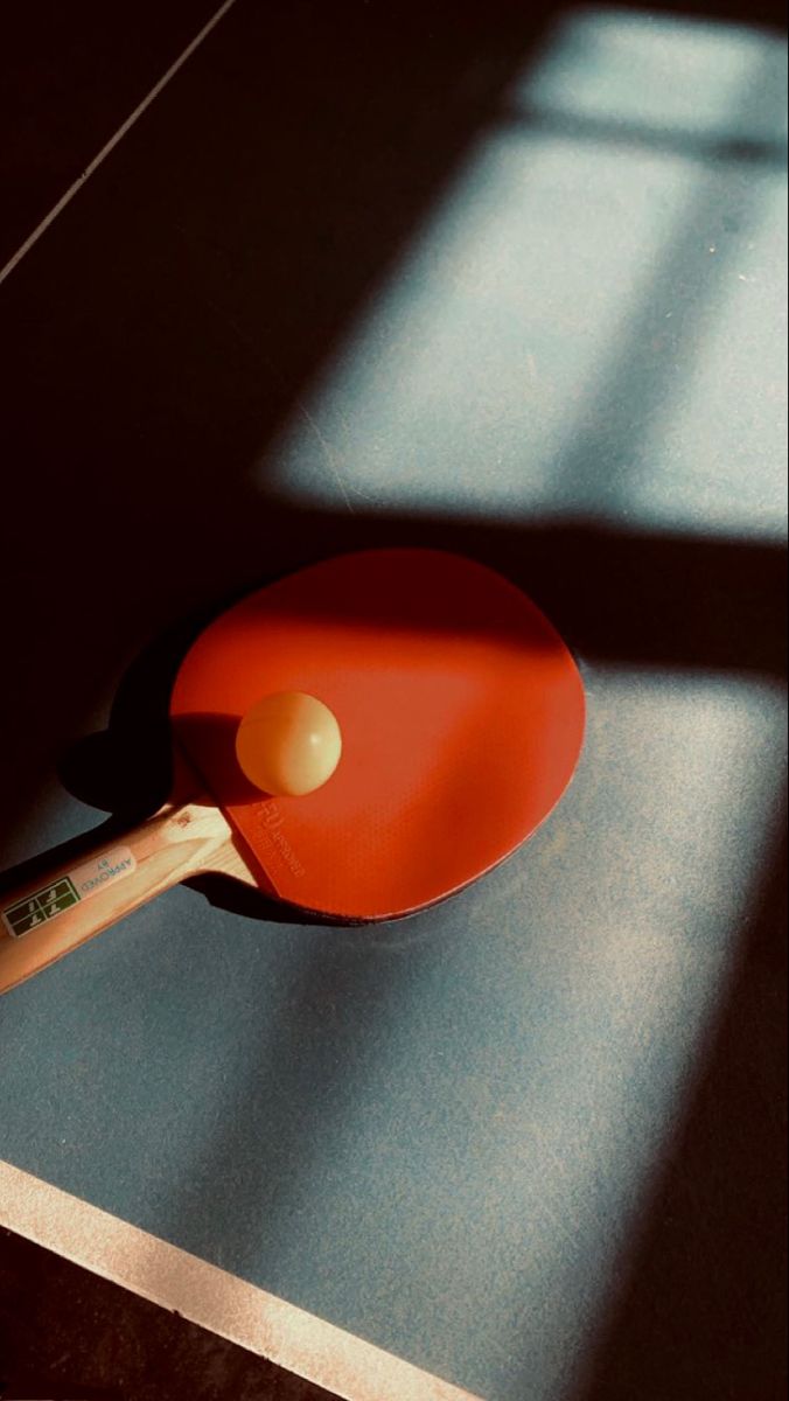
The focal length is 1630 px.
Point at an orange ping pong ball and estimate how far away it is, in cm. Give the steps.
Location: (288, 744)
Edge pixels: (253, 783), (322, 702)
Apparent span = √((322 - 253)² + (783 - 702)²) = 106 px
Real span ≈ 4.0 cm
Depth = focal length × real span / apparent span = 1630 × 4.0 / 106 = 61.5 cm
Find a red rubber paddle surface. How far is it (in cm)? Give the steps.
Location: (402, 720)
Edge pixels: (182, 745), (584, 706)
Apparent span = √((584 - 182)² + (745 - 706)²) = 404 px
Real span ≈ 15.8 cm
Depth = focal length × real span / apparent span = 1630 × 15.8 / 404 = 63.7 cm
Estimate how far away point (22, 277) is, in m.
0.699
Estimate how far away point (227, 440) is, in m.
0.701
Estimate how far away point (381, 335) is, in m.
0.729
